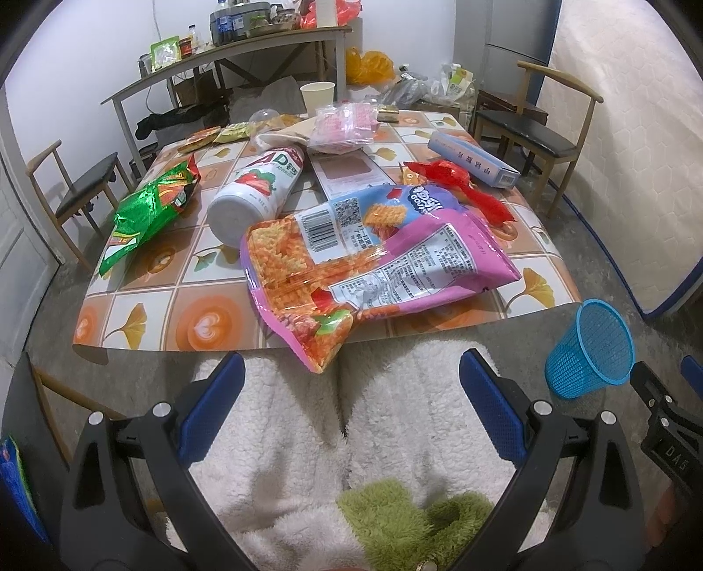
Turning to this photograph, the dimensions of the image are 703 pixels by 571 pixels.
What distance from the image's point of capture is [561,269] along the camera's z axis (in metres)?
0.24

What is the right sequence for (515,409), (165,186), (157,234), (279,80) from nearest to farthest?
(515,409)
(157,234)
(165,186)
(279,80)

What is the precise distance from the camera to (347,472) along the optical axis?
7.57 inches

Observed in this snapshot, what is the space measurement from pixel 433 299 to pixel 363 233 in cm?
8.6

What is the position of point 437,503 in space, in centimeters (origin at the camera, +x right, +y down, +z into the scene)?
(6.5, 17.2, 14.7)

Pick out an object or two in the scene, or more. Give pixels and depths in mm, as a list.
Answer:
- red wrapper (461,184): 278 mm
- blue box (474,160): 316 mm
- paper cup (317,97): 469 mm
- white strawberry bottle (259,193): 223 mm
- white fleece-covered lap (339,441): 209 mm
- green snack bag (149,211): 307 mm

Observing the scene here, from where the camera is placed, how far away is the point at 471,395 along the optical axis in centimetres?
9.5

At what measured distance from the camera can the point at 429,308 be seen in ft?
0.65

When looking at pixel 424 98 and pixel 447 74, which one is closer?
pixel 424 98

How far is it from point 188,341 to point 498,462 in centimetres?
27.1

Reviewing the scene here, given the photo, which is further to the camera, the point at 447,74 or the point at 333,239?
the point at 447,74

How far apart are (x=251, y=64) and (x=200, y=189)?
6.030ft

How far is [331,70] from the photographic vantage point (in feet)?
4.42

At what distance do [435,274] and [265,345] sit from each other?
0.14 m

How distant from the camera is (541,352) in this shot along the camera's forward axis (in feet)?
2.17

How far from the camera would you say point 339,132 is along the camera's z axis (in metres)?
0.29

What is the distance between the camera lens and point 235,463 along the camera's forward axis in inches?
5.59

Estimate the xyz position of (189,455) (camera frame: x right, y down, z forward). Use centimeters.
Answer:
(-4.6, 4.9, 5.3)
